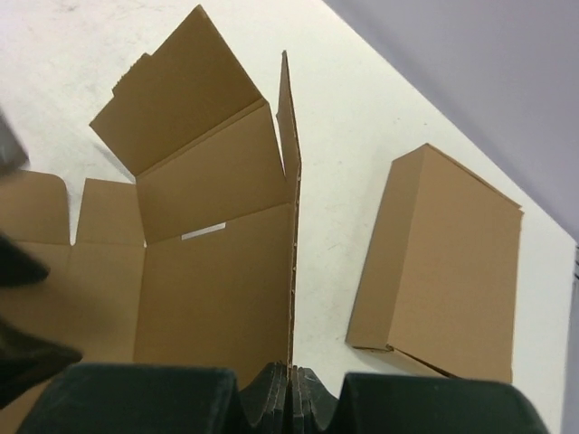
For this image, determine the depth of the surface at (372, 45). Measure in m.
0.504
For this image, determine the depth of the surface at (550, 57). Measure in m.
0.464
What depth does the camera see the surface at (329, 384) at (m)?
0.361
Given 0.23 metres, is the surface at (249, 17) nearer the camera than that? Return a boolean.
false
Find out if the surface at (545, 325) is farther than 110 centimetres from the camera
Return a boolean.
false
